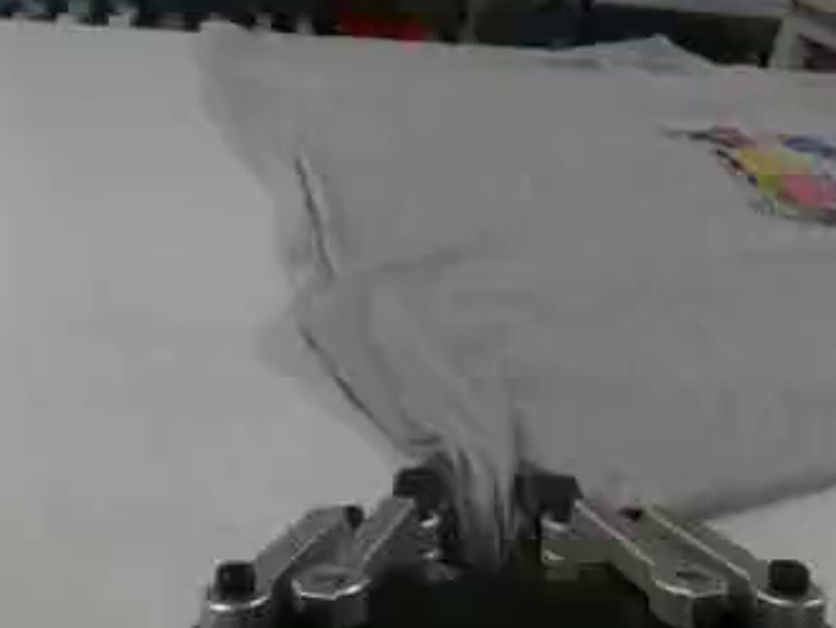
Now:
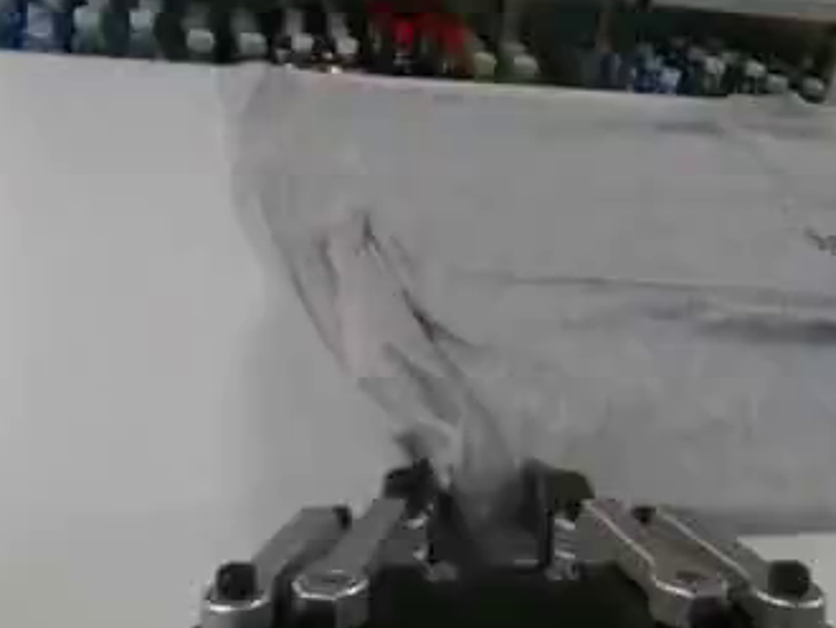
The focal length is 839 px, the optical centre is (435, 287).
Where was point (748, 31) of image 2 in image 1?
[696, 29]
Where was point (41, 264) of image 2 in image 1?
[5, 155]
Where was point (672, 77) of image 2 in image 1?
hidden
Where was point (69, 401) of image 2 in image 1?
[20, 232]
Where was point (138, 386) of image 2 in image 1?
[73, 225]
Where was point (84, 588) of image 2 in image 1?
[23, 326]
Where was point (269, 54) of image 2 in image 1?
hidden
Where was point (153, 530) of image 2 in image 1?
[76, 300]
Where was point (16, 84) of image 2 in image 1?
out of view
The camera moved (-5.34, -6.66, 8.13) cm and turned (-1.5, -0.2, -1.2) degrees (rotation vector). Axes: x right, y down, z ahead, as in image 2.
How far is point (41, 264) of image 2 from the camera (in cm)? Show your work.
Same point in image 1: (5, 155)
Lens distortion: small
Without the rotation = (5, 155) rotated by (1.5, 0.2, 1.2) degrees = (10, 124)
Parallax in y = 124 − 264 = -140 px
Pixels from centre = 124 − 287 = -163 px
Depth = (focal length × move down − pixels from centre × move ahead) / parallax = (839 × (-6.66) − (-163) × 8.13) / (-140) = (-5587.74 − (-1325.19)) / (-140) = -4262.55 / (-140) = 30.4 cm
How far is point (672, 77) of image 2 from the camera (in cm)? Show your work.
Same point in image 1: hidden, so can't triangulate
Estimated depth ≈ 142.5 cm
